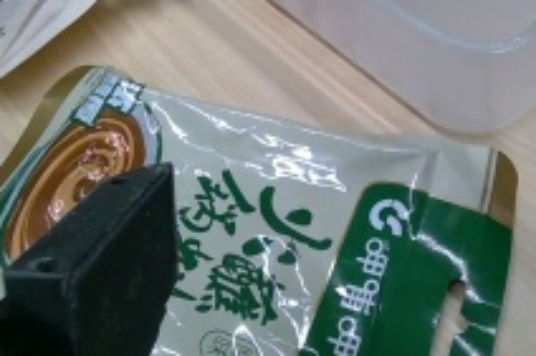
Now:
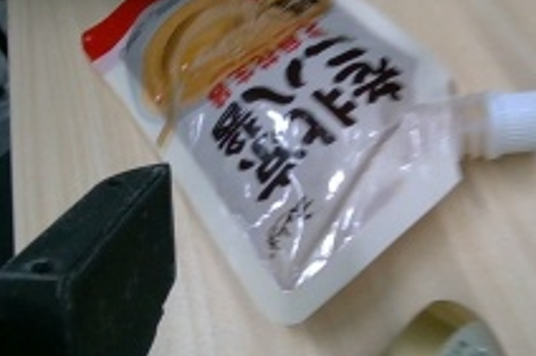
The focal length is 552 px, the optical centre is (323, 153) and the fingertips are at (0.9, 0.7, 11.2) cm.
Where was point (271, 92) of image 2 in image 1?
out of view
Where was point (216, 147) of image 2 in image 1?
out of view
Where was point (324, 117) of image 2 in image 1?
out of view
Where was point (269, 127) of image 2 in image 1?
out of view
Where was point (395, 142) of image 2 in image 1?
out of view
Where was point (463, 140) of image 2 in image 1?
out of view
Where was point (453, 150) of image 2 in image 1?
out of view
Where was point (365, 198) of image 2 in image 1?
[41, 19]
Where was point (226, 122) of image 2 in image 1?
out of view
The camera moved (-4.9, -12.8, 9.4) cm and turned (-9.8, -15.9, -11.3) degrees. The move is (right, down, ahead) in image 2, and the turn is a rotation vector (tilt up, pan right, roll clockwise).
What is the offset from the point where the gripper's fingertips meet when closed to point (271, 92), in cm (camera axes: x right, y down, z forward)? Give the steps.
Same point in image 1: out of view, so can't triangulate
Depth by eye ≈ 17.1 cm
Right of the camera = (x − centre x) × depth ÷ focal length = (271 − 323) × 17.1 ÷ 552 = -1.6 cm
Down from the camera = (y − centre y) × depth ÷ focal length = (92 − 153) × 17.1 ÷ 552 = -1.9 cm
Offset = (right, down, depth) − fingertips = (-1.6, -1.9, 17.1) − (0.9, 0.7, 11.2) = (-2.5, -2.6, 5.9) cm
Between the fingers? no
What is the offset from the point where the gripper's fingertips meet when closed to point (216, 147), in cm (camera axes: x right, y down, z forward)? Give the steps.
Same point in image 1: out of view, so can't triangulate
Depth by eye ≈ 16.9 cm
Right of the camera = (x − centre x) × depth ÷ focal length = (216 − 323) × 16.9 ÷ 552 = -3.3 cm
Down from the camera = (y − centre y) × depth ÷ focal length = (147 − 153) × 16.9 ÷ 552 = -0.2 cm
Offset = (right, down, depth) − fingertips = (-3.3, -0.2, 16.9) − (0.9, 0.7, 11.2) = (-4.2, -0.9, 5.7) cm
Between the fingers? no
